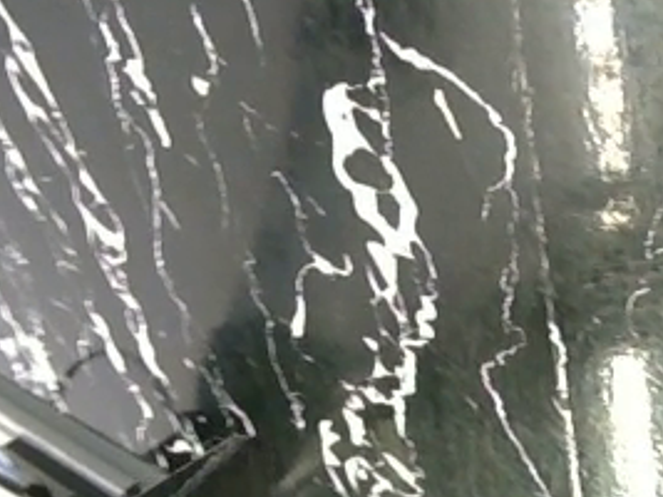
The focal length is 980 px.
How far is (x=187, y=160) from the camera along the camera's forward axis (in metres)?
0.303

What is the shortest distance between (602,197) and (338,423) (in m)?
0.151

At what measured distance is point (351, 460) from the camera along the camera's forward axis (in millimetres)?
319

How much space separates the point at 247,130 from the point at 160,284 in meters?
0.107

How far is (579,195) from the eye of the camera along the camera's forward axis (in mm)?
191

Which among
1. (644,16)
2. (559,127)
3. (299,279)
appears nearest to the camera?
(644,16)

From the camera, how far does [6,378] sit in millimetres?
576

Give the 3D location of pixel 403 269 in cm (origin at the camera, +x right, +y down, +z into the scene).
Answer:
(1.8, 0.5, 24.7)

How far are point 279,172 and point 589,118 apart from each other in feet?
0.355

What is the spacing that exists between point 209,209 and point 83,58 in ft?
0.199

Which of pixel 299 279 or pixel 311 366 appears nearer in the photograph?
pixel 299 279

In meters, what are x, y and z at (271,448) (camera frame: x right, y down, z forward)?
(-0.021, 0.073, 0.360)

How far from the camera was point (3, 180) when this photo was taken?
421 mm

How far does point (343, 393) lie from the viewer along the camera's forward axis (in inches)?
11.83

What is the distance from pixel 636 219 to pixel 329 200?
3.76 inches

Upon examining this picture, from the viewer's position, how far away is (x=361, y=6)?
21.4 cm

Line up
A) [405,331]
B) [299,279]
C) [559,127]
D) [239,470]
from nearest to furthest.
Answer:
[239,470] < [559,127] < [405,331] < [299,279]

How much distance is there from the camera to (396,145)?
0.227 metres

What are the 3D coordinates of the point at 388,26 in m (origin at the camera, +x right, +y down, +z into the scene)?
(0.013, -0.047, 0.211)

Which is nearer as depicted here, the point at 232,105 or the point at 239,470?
the point at 239,470

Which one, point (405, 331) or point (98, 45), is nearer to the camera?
point (405, 331)

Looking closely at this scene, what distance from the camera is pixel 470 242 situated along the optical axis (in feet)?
0.732

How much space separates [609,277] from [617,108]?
38mm
